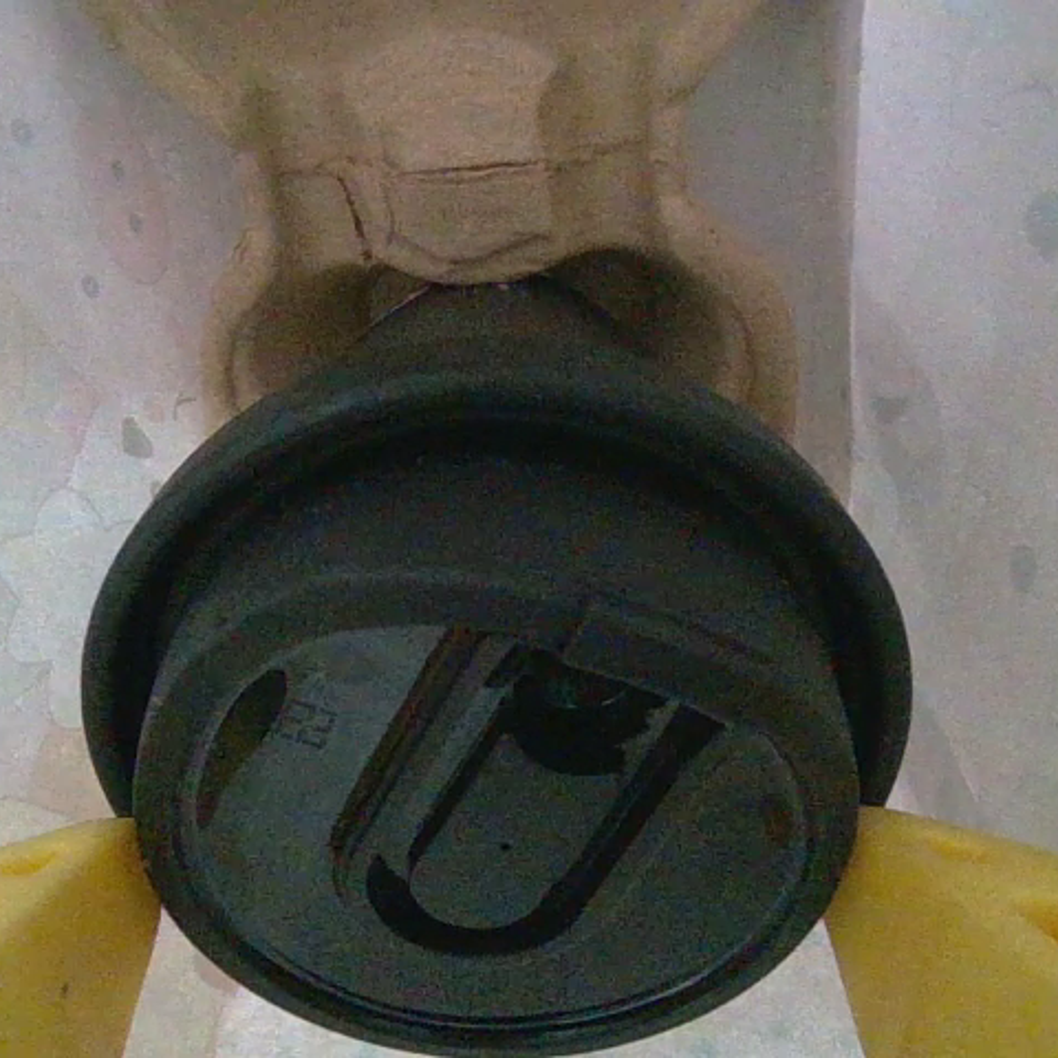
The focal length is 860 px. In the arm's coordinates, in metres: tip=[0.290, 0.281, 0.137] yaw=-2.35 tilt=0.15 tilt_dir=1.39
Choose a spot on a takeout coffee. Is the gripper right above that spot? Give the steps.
Takeout coffee: at (497, 728)
Going straight down, the gripper lands at: (491, 855)
Gap right in the picture: about 0.002 m
Gap up in the picture: about 0.026 m
Picture right, in the arm's axes = (cos(yaw), sin(yaw)) = (cos(-2.35), sin(-2.35)) = (-0.703, -0.711)
Picture up, in the arm's axes = (-sin(yaw), cos(yaw)) = (0.711, -0.703)
Move = gap right * picture right + gap up * picture up = 0.002 * (-0.703, -0.711) + 0.026 * (0.711, -0.703) = (0.017, -0.020) m
Goal = tip + move = (0.290, 0.281) + (0.017, -0.020) = (0.307, 0.261) m
Length of the move = sqrt(0.017^2 + (-0.020)^2) = 0.026 m
Lined up (within 0.02 m)? 0.026 >= 0.02, so no
